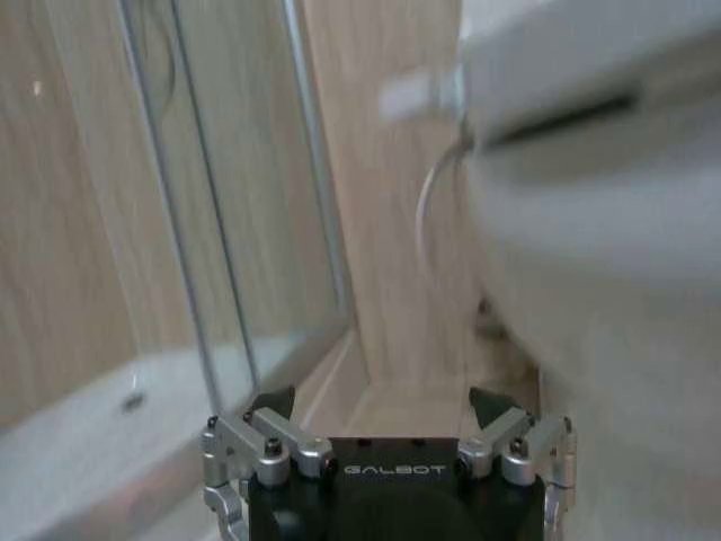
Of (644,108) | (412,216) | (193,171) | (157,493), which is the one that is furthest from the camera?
(193,171)

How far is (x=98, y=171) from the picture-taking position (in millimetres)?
1303

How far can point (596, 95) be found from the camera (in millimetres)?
199

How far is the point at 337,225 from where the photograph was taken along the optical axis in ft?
3.376

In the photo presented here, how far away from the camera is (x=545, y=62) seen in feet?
0.718

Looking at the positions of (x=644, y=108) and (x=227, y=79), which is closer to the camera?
(x=644, y=108)

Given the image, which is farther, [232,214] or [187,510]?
[232,214]

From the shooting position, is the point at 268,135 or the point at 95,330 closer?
the point at 268,135

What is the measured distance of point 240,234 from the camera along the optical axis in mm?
1147

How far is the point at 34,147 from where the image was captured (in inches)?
46.19

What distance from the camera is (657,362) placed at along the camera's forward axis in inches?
8.45

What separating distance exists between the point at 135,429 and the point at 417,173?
36.46 inches

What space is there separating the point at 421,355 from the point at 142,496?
0.693 m

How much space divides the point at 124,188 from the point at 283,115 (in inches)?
26.31

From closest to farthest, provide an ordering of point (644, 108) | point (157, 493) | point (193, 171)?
1. point (644, 108)
2. point (157, 493)
3. point (193, 171)

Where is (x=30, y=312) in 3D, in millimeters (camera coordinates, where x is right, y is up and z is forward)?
(-1019, -103, 1116)

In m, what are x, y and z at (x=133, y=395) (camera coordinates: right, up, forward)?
(-0.739, -0.305, 1.168)

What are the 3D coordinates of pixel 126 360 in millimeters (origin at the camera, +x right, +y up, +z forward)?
(-878, -254, 1350)

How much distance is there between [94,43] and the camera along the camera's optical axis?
1.222 metres

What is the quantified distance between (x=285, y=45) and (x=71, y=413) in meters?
1.066

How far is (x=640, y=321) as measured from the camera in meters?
0.212

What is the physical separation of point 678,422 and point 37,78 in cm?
168.9
